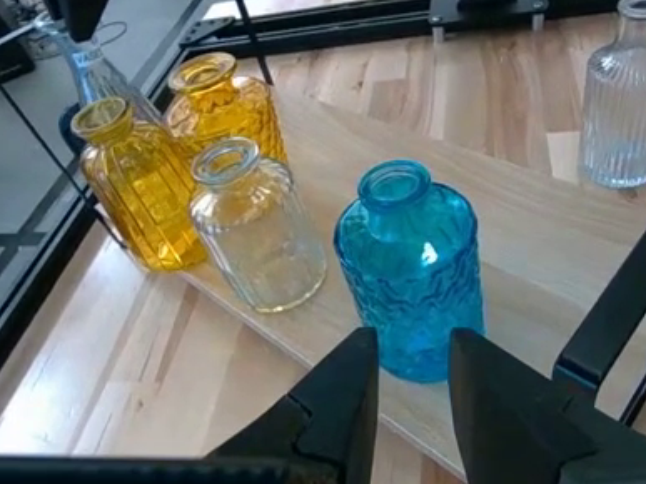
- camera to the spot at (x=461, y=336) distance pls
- Its depth is about 0.099 meters.
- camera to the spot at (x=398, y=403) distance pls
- Its depth is about 0.268 meters.
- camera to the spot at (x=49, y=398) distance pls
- Its depth is about 0.390 meters.
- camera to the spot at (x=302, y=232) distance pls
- Its depth is about 0.311 meters.
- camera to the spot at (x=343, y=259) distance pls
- Its depth is about 0.237 meters.
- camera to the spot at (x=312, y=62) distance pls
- Its depth is about 0.639 meters.
